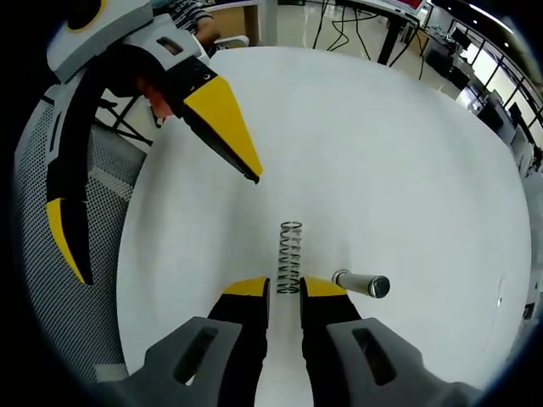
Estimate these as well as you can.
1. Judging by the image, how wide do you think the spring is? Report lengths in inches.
Probably around 0.6 in.
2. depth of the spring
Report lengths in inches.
Approximately 5.3 in.
